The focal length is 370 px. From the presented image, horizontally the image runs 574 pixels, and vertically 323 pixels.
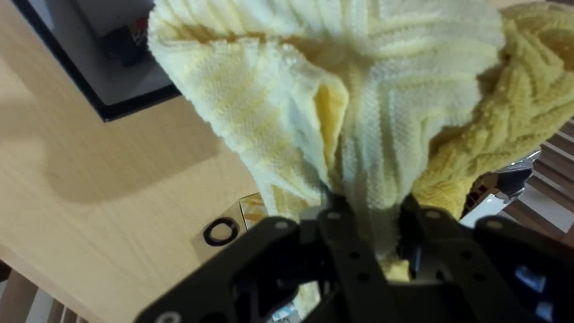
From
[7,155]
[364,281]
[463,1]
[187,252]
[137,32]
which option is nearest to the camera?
[364,281]

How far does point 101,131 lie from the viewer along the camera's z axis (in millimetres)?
392

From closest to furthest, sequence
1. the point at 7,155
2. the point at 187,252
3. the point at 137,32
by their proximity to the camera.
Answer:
the point at 137,32
the point at 7,155
the point at 187,252

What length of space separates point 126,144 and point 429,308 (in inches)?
15.27

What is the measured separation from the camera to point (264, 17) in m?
0.136

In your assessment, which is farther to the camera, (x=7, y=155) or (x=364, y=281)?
(x=7, y=155)

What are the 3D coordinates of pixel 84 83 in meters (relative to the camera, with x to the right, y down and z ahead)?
(-0.136, -0.052, 0.252)

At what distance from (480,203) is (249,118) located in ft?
1.413

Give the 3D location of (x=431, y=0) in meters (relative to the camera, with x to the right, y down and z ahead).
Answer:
(0.050, -0.056, 0.126)

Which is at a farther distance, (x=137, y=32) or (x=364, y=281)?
(x=137, y=32)

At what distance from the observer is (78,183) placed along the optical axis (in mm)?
421

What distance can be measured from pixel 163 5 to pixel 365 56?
0.256 ft

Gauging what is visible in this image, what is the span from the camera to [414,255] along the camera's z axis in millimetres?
130

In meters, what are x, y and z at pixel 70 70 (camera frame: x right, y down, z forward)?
(-0.138, -0.058, 0.241)

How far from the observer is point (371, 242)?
141mm

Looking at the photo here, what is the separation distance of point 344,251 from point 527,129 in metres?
0.094

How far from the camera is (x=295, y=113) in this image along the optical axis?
0.138m

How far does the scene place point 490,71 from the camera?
13.5cm

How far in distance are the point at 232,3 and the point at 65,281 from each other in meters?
0.517

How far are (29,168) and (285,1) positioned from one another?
0.381 metres

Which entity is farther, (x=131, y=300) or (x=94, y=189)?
(x=131, y=300)

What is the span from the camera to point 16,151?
0.379 meters

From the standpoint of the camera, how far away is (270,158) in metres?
0.145
